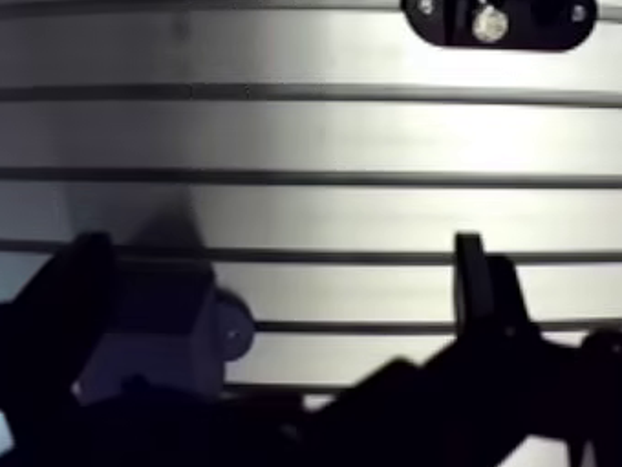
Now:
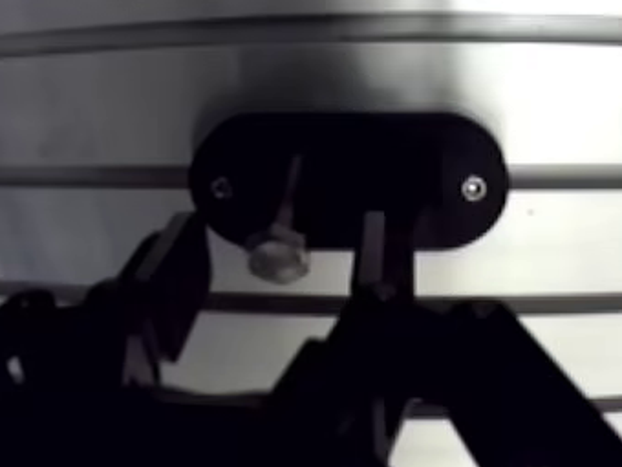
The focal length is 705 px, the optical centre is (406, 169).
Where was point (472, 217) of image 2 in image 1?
[575, 31]
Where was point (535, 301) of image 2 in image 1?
[604, 95]
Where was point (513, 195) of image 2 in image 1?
[597, 21]
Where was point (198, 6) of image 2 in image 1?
out of view
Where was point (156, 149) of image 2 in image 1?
out of view
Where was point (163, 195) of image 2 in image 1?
[375, 14]
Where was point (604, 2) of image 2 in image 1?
out of view
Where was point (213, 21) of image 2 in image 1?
out of view
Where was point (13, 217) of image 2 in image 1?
[251, 31]
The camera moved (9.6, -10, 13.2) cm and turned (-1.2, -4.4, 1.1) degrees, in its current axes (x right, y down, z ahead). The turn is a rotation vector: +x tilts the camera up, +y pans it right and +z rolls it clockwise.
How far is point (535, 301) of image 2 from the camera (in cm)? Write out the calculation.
Same point in image 1: (604, 95)
Lens distortion: too large to triangulate
Depth by eye ≈ 25.6 cm
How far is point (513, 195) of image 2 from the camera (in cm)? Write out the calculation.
Same point in image 1: (597, 21)
Lens distortion: too large to triangulate
Depth by eye ≈ 23.4 cm
